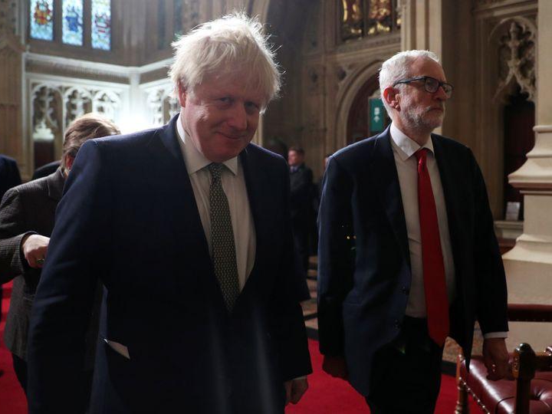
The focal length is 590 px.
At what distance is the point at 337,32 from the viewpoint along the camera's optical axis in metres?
9.53

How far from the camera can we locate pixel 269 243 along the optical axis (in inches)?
54.2

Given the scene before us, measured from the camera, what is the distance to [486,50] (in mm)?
6651

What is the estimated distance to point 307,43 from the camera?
391 inches

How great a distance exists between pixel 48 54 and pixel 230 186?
36.7 ft

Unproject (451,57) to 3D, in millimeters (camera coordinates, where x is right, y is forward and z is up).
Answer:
(1860, 6275, 1592)

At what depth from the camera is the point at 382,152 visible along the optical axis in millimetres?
1924

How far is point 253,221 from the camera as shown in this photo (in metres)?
1.39

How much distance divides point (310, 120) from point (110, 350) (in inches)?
347

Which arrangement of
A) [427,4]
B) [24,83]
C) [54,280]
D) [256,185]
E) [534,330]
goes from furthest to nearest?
[24,83], [427,4], [534,330], [256,185], [54,280]

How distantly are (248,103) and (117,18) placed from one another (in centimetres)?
1210

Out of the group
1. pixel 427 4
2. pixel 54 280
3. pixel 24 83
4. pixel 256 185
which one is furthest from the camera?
pixel 24 83

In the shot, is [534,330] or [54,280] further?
[534,330]

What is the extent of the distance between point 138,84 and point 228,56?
38.0ft

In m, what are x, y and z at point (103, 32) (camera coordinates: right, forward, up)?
(-3.59, 12.24, 3.63)

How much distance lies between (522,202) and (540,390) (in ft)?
17.3

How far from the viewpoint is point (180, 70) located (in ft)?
4.16

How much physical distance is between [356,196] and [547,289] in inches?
73.3

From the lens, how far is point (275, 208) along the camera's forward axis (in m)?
1.44

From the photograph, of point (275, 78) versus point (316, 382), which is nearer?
point (275, 78)

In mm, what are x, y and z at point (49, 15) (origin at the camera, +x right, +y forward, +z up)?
(-4446, 11522, 3754)

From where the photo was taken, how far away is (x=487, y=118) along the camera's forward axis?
271 inches

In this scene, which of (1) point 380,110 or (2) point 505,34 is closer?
(1) point 380,110
